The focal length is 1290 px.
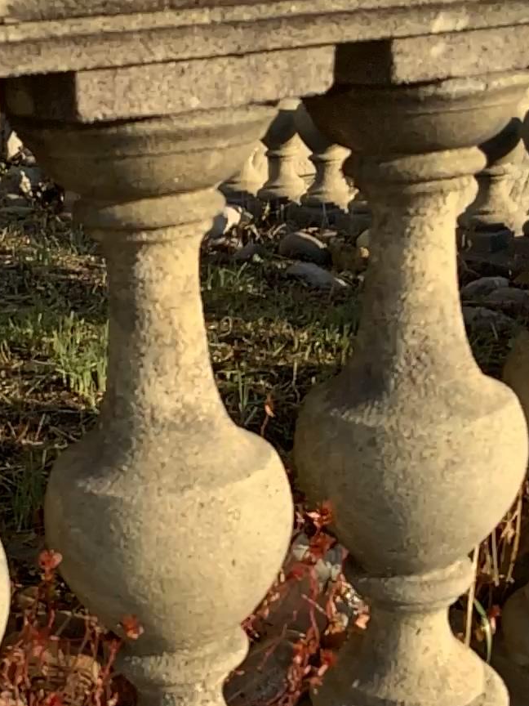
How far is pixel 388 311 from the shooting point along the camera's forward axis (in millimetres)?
1135

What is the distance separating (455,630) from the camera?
1.35 m

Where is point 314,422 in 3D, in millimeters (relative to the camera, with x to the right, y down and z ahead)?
(45, 62, 1164)

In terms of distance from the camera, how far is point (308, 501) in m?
1.26

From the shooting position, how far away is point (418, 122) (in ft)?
3.46

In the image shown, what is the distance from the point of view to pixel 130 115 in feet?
2.90

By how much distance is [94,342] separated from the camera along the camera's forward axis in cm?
218

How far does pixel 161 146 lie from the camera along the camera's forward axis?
91 centimetres

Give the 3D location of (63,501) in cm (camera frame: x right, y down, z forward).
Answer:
(-16, 12, 99)

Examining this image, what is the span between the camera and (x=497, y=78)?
1.07 metres

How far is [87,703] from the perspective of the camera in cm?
112
